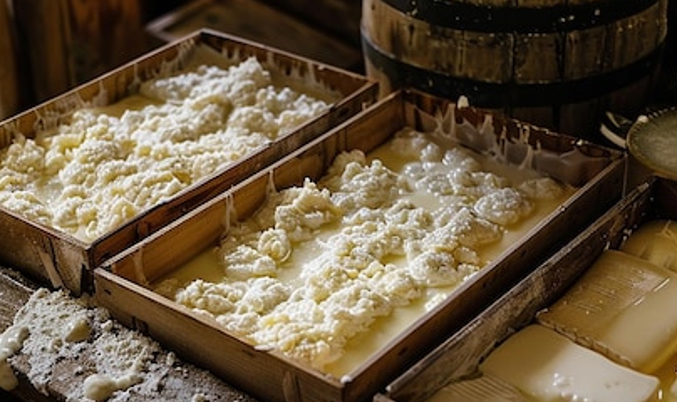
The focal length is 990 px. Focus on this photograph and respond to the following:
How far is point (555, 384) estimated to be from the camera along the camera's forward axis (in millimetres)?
2041

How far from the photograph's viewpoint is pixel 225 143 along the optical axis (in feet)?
9.61

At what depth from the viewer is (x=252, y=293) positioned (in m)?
2.34

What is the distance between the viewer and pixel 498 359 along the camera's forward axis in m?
2.13

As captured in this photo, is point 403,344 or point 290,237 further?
point 290,237

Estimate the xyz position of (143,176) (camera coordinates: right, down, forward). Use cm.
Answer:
(-54, -7, 273)

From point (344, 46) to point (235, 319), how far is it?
269 cm

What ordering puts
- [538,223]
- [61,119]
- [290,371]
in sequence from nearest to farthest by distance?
[290,371] → [538,223] → [61,119]

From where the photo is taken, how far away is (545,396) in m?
2.03

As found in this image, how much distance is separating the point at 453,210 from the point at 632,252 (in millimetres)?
466

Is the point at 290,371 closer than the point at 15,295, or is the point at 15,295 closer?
the point at 290,371

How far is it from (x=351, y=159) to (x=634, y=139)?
0.78 metres

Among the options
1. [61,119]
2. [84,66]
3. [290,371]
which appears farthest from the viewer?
[84,66]

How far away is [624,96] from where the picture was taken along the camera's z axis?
9.64 feet

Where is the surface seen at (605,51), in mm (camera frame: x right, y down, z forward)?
(751, -421, 2820)

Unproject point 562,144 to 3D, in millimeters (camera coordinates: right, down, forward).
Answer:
(599, -150, 2675)

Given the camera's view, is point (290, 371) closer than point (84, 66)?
Yes

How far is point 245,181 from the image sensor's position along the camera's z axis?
2.63 m

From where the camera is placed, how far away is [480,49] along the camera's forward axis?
9.18ft

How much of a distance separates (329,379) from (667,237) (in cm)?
98

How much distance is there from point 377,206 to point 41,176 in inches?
38.7

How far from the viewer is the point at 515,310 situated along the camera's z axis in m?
2.21

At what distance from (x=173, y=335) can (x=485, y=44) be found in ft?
3.93
